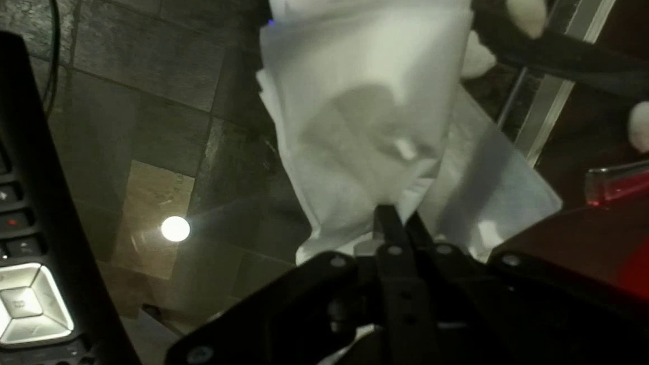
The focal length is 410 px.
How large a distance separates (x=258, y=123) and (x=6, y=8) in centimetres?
55.1

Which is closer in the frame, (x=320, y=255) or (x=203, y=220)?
(x=320, y=255)

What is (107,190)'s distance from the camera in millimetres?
985

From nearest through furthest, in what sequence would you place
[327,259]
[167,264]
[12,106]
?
[327,259], [12,106], [167,264]

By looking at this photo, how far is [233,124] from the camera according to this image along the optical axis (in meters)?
0.928

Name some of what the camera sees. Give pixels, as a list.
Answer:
- white napkin (355, 121)

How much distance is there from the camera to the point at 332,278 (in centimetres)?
11.1

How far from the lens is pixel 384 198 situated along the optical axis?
0.167m

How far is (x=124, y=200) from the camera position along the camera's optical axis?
994 millimetres

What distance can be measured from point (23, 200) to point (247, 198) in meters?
0.850

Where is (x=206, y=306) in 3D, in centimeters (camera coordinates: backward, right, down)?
(-111.0, -32.2, 33.8)

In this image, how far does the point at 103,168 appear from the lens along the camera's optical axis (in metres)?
0.965

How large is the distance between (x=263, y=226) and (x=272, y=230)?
0.078 ft

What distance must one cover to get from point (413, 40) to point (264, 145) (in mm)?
810

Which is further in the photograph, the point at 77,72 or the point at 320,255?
the point at 77,72

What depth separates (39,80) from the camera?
2.933 ft

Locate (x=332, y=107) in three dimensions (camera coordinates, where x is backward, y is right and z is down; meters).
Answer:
(-0.164, 0.003, -0.030)

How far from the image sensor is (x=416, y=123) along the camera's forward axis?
159mm
